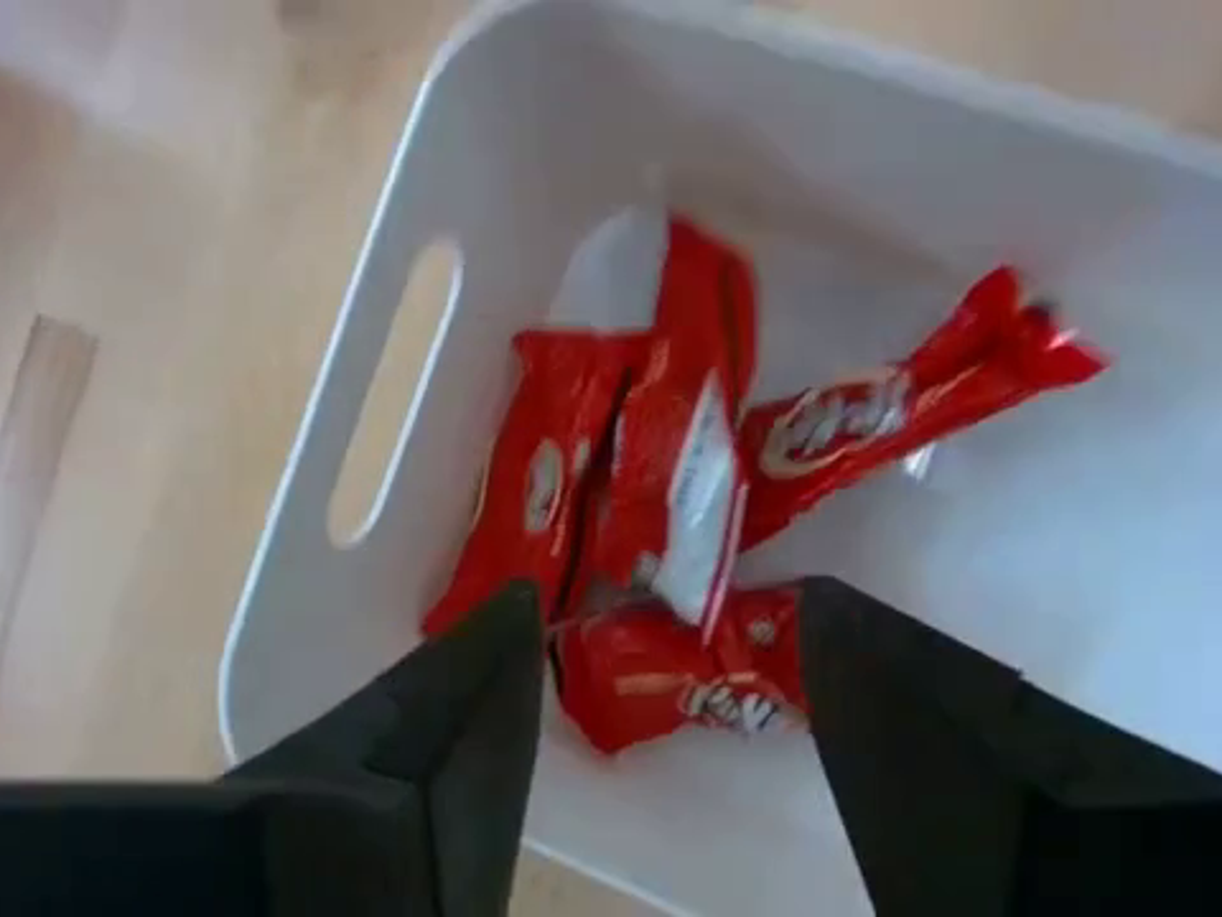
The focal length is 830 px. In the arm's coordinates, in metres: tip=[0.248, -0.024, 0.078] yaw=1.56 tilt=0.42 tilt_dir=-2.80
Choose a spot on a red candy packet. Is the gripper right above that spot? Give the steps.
Red candy packet: pixel (1001, 355)
Spot straight below the gripper: (693, 575)
Gap right in the picture ≈ 0.059 m
Gap up in the picture ≈ 0.042 m
Picture right, in the arm's axes = (cos(yaw), sin(yaw)) = (cos(1.56), sin(1.56)) = (0.011, 1.000)
Picture up, in the arm's axes = (-sin(yaw), cos(yaw)) = (-1.000, 0.011)
Move = gap right * picture right + gap up * picture up = 0.059 * (0.011, 1.000) + 0.042 * (-1.000, 0.011) = (-0.041, 0.059) m
New position = tip + move = (0.248, -0.024) + (-0.041, 0.059) = (0.207, 0.035) m
Length of the move = sqrt((-0.041)^2 + 0.059^2) = 0.072 m
Lined up (within 0.02 m)? 0.072 >= 0.02, so no
